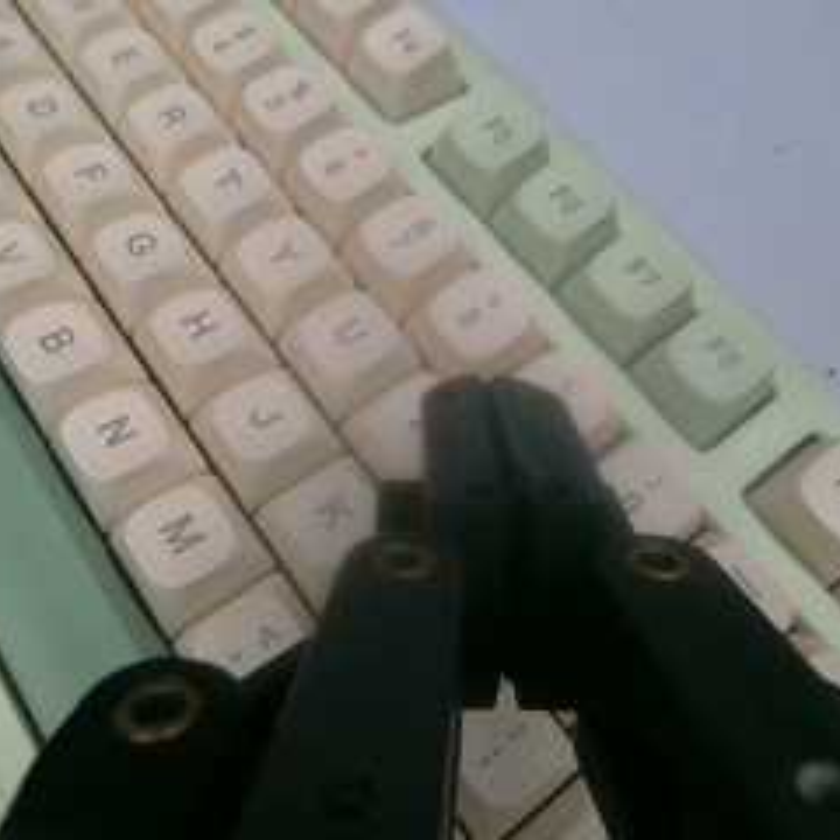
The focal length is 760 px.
Query: Can you estimate how wide the key seen at 260,428 actually is in centimeters?
Result: ~1.6 cm.
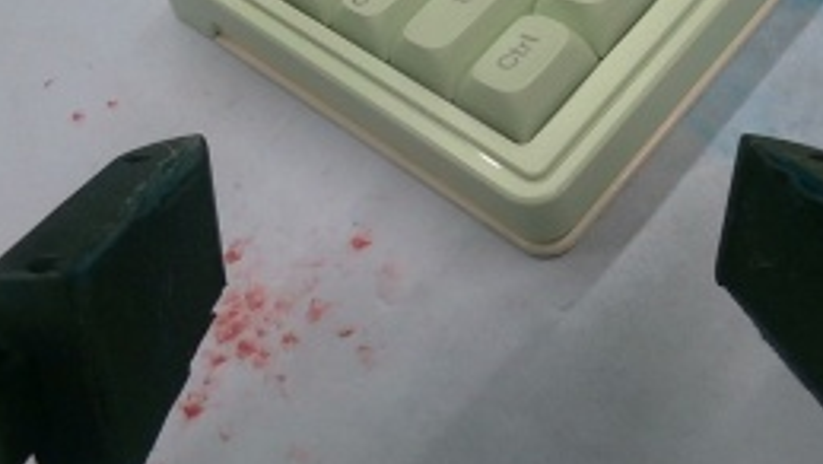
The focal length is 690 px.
Query: Can you estimate how wide the Ctrl key seen at 525,65 actually is in centimeters?
Result: ~2.2 cm.
